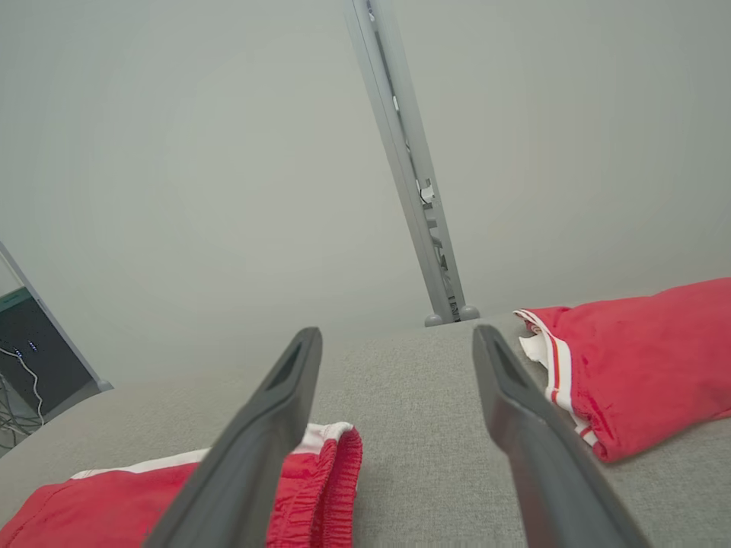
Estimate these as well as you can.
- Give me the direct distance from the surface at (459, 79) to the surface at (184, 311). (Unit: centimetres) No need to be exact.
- 75 cm
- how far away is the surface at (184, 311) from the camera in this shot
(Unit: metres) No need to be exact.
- 0.90 m
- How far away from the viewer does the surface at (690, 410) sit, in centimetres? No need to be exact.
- 20 cm
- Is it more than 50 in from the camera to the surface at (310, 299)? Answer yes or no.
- no
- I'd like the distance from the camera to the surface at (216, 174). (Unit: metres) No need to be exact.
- 0.75 m
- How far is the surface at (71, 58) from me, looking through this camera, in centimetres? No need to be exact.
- 73 cm
